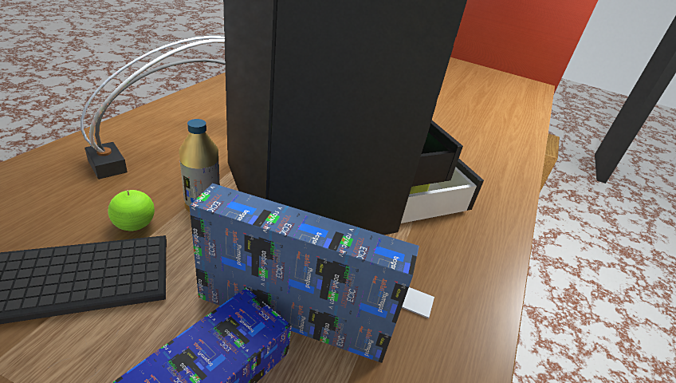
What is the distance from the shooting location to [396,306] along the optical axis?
50.6 cm

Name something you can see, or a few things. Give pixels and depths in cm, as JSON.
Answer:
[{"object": "keyboard", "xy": [81, 278], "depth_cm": 60.3}, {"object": "bottle", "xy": [198, 162], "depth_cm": 70.4}, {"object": "tile", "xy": [418, 302], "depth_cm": 66.9}, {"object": "box", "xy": [302, 268], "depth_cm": 51.8}]

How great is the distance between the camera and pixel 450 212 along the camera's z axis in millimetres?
865

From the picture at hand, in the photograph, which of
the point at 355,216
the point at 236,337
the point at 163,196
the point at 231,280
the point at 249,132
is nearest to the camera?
the point at 236,337

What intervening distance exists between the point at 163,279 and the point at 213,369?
20.8 cm

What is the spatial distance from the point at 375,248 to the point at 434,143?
14.46 inches

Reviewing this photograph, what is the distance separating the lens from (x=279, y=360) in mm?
555

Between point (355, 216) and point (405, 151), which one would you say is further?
point (355, 216)

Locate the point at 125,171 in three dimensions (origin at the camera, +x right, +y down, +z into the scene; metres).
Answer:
(-0.434, -0.041, 0.839)

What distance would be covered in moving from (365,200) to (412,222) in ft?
0.552

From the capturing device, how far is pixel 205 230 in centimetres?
53.3

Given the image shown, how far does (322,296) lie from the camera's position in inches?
21.10

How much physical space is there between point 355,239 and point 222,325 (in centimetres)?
20.0

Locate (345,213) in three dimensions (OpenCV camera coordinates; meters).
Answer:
(0.013, 0.038, 0.716)

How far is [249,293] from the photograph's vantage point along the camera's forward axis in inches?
22.14

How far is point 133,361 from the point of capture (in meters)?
0.530

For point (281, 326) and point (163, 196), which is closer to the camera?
point (281, 326)

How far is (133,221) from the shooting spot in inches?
26.86
